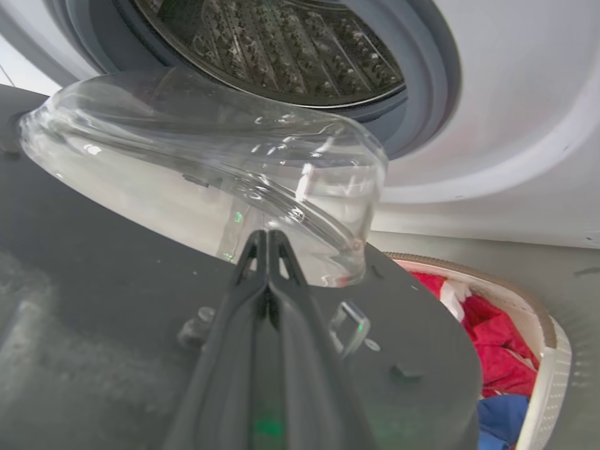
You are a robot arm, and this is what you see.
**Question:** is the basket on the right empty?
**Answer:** no, it has stuff in it

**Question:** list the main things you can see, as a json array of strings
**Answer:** ["washing machine", "glass door", "gripper", "laundry basket", "red cloth", "blue cloth"]

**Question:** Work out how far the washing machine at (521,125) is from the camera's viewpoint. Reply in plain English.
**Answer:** Looks like 23.4cm.

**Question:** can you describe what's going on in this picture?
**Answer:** a dark gripper is pointing toward the open door of a front-loading washing machine, with its clear bowl-shaped glass in view. the metal drum is visible behind it. on the right there's a light-colored basket holding red and blue fabric.

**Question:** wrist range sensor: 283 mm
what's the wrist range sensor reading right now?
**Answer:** 283 mm

